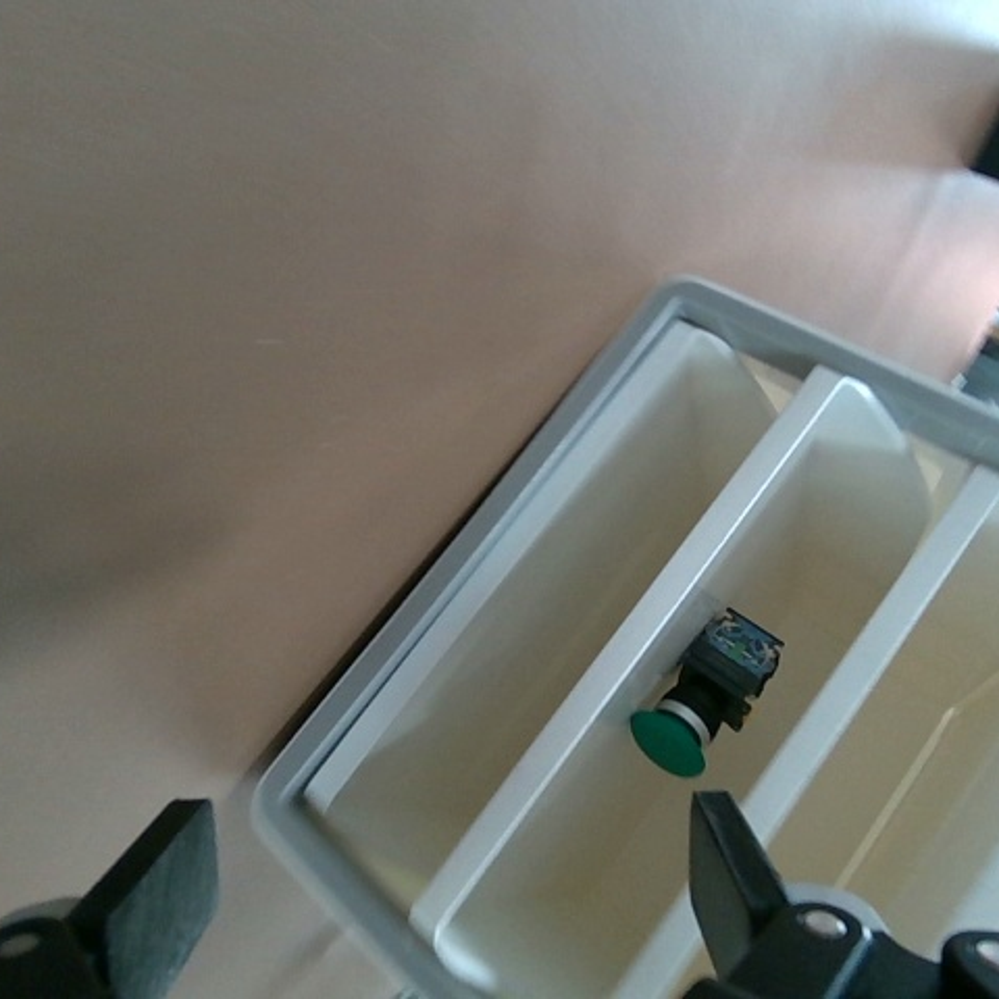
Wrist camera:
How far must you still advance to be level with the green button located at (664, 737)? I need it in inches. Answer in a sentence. The axial distance from the jaws to the green button located at (664, 737) is 6.8 inches.
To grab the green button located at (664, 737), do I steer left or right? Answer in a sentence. To bring the tool in line with the green button located at (664, 737), nudge it right.
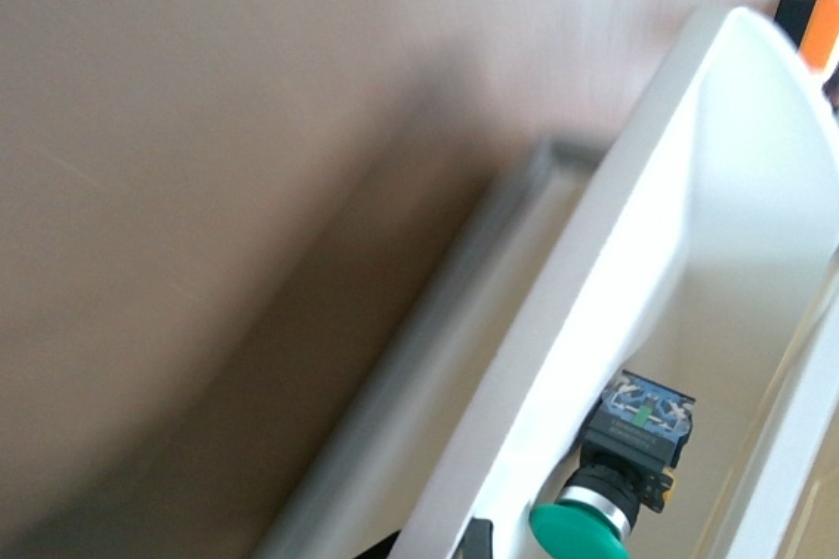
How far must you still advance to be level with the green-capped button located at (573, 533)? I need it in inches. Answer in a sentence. The axial distance from the jaws to the green-capped button located at (573, 533) is 1.5 inches.
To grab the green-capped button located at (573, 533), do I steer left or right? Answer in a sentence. To bring the tool in line with the green-capped button located at (573, 533), nudge it right.
